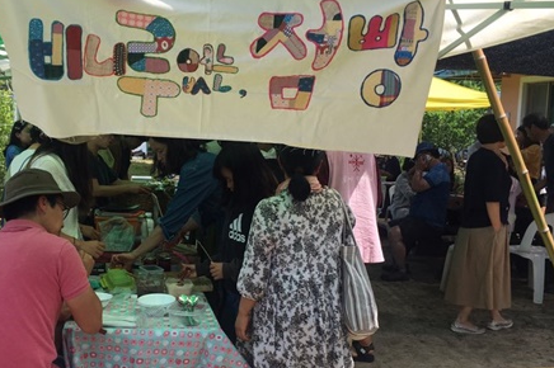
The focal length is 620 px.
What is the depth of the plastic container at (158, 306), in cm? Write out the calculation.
Edge pixels: (136, 303), (175, 303)
Physical size ≈ 19.0 cm
Size in the image = 175 − 136 = 39 px
Depth = focal length × physical size ÷ size in the image = 620 × 19.0 ÷ 39 = 302.1 cm
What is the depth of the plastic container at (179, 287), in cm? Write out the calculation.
Edge pixels: (166, 286), (193, 286)
Physical size ≈ 14.4 cm
Size in the image = 193 − 166 = 27 px
Depth = focal length × physical size ÷ size in the image = 620 × 14.4 ÷ 27 = 330.7 cm
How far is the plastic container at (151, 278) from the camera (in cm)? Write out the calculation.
Edge pixels: (134, 280), (165, 280)
Physical size ≈ 17.2 cm
Size in the image = 165 − 134 = 31 px
Depth = focal length × physical size ÷ size in the image = 620 × 17.2 ÷ 31 = 344.0 cm
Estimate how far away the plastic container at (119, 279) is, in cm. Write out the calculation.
Edge pixels: (100, 280), (134, 280)
Physical size ≈ 18.7 cm
Size in the image = 134 − 100 = 34 px
Depth = focal length × physical size ÷ size in the image = 620 × 18.7 ÷ 34 = 341.0 cm
